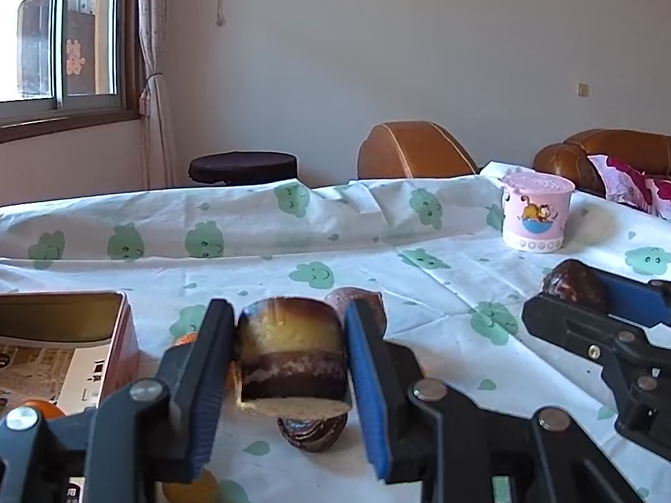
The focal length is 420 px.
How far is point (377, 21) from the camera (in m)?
2.407
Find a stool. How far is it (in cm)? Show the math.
Position in the image: (237, 167)
Endpoints: (188, 168), (297, 168)
Apparent span = 297 - 188 = 109 px
True span ≈ 57.6 cm
Depth = focal length * true span / apparent span = 420 * 57.6 / 109 = 221.9 cm
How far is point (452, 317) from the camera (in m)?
0.316
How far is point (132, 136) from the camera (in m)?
2.281
